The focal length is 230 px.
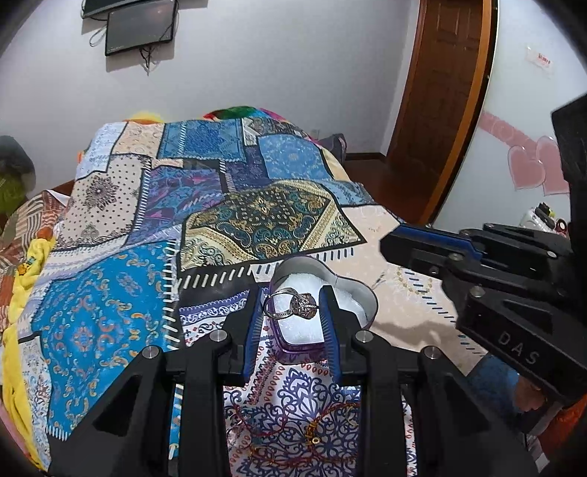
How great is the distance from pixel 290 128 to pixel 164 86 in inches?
35.43

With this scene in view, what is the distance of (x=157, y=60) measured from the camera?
0.81m

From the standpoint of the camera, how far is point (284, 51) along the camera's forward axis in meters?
1.10

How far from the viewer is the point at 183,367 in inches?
2.50

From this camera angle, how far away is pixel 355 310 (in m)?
0.20

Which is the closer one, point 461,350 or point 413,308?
point 461,350

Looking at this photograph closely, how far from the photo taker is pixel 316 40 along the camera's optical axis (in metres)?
1.11

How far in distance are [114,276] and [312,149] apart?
646 millimetres

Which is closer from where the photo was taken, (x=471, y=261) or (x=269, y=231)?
(x=471, y=261)

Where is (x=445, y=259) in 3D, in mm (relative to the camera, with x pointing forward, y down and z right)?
(93, 10, 74)

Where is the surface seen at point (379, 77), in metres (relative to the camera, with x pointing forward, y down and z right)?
(1.500, -1.369, 0.734)

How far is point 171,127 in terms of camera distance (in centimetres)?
59.1

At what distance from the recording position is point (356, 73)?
4.618 ft

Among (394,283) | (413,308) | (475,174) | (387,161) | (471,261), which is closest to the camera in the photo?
(471,261)

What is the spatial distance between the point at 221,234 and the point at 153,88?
1.29 meters

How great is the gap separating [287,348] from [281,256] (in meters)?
0.13

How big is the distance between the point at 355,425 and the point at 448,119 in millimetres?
1968

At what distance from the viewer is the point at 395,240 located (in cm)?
12.3

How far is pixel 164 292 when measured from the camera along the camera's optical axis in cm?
20.9

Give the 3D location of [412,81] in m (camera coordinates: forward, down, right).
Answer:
(1.477, -1.386, 1.055)

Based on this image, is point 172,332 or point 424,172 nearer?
point 172,332

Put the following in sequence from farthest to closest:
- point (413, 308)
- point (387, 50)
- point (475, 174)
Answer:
point (387, 50)
point (475, 174)
point (413, 308)

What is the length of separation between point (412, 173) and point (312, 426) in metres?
2.12
